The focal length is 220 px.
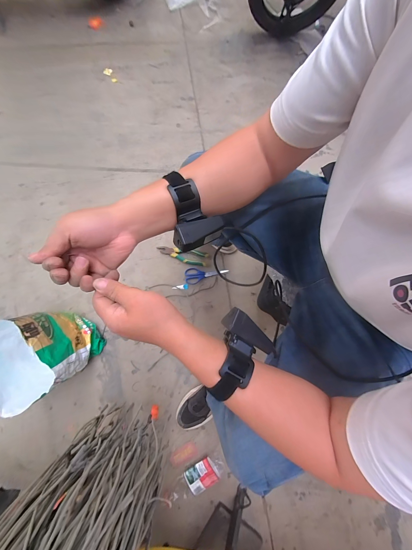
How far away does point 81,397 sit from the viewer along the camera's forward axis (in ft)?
2.506

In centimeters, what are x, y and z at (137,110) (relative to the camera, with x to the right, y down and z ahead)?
(-31.3, -74.9, 101.5)

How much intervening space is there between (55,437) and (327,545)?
3.111 ft

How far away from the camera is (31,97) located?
3.528 ft

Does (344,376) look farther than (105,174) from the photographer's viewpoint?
No

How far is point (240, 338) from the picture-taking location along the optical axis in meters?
0.280

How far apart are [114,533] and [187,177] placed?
1.703 feet

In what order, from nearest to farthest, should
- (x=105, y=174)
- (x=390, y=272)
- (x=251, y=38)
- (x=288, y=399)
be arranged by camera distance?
(x=390, y=272) < (x=288, y=399) < (x=105, y=174) < (x=251, y=38)

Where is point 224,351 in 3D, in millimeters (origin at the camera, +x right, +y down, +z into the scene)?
(22, 90, 262)

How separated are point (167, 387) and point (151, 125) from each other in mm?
1103

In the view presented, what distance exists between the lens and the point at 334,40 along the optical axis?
0.199 metres

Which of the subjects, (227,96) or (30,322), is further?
(227,96)

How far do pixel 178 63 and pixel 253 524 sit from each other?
1.897 meters

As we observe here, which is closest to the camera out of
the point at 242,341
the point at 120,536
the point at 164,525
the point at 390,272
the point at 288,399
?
the point at 390,272

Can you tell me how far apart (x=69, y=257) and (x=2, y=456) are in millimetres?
916

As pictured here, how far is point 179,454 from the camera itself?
73.4 cm

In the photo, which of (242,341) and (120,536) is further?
(120,536)

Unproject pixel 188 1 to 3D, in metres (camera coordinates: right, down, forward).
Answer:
(-0.090, -1.391, 1.130)

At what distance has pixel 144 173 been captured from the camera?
37.36 inches

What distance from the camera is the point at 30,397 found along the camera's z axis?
0.625 m

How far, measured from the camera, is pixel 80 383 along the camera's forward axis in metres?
0.774

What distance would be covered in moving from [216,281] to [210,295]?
0.186 feet

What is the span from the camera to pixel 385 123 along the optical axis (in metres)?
0.187
